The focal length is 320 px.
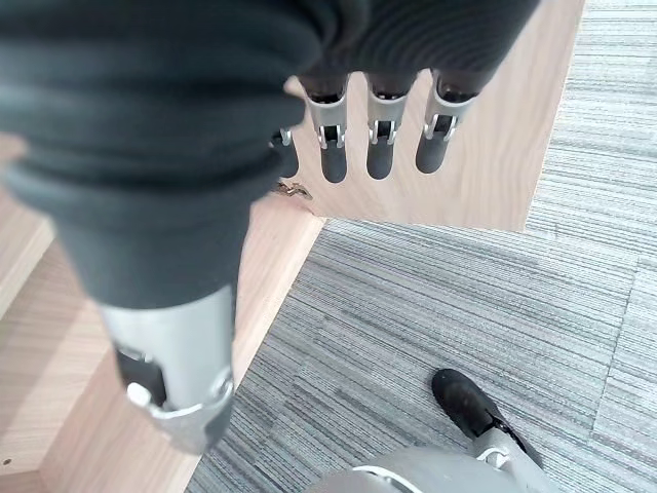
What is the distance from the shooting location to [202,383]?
7.2 centimetres

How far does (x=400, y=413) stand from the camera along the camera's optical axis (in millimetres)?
562

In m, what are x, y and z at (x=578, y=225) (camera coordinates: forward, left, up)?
(0.582, -0.475, 0.066)

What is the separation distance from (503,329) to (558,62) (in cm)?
44.3

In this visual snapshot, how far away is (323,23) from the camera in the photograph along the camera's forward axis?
55 millimetres

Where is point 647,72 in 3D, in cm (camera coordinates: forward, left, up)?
(63.8, -67.6, 38.4)

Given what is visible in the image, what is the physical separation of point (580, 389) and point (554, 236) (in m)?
0.260

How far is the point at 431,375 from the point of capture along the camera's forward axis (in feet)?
1.867

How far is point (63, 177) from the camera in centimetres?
4.6

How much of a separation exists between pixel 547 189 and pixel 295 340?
0.581 m

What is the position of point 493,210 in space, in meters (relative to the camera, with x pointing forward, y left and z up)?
(0.505, -0.280, 0.081)

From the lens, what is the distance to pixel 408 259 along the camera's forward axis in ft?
2.197

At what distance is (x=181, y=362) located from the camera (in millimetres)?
67

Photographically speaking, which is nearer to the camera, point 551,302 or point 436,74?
point 436,74

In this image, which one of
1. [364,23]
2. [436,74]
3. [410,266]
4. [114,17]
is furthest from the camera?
[410,266]

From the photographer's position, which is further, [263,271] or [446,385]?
[263,271]

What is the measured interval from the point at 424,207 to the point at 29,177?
0.569 m

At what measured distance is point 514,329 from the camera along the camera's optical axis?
0.554 m

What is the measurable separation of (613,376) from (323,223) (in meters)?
0.592

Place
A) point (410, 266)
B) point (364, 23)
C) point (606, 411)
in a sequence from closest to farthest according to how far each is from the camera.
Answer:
point (364, 23) < point (606, 411) < point (410, 266)

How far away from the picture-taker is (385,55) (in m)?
0.070

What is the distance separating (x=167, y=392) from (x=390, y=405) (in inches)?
22.63

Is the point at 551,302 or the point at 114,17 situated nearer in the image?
the point at 114,17
